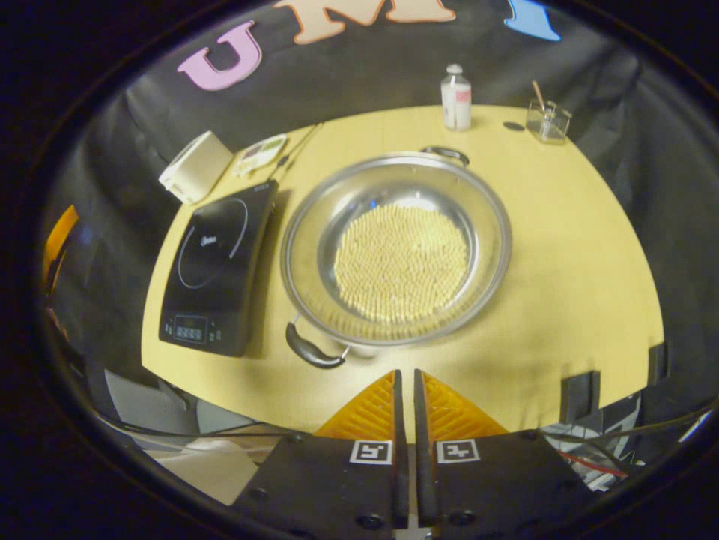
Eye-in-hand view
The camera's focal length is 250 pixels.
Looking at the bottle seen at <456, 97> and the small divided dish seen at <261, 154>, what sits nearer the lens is the bottle.
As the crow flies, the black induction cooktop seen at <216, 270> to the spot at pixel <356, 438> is 39 centimetres.
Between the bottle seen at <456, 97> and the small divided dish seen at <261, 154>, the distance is 52 centimetres.
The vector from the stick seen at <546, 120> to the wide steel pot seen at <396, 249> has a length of 46 centimetres.
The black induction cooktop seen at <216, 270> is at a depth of 36 centimetres.
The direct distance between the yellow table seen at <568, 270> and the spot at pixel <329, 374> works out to 36 centimetres.
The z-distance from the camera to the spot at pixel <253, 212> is 39 centimetres.
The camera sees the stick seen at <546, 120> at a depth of 29 centimetres.
